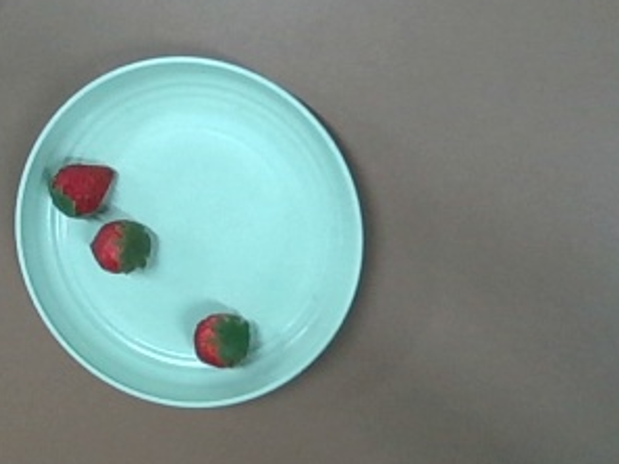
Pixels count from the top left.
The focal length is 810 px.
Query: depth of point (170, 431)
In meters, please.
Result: It's about 0.501 metres away.
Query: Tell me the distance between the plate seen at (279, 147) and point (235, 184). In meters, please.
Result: I'd say 0.034 metres.
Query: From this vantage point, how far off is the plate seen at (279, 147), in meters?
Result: Close to 0.455 metres.
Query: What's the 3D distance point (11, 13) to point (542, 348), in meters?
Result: Around 0.362 metres.
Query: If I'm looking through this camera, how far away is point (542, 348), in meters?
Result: About 0.467 metres from the camera.
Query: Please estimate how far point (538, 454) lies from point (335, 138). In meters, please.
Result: About 0.215 metres.
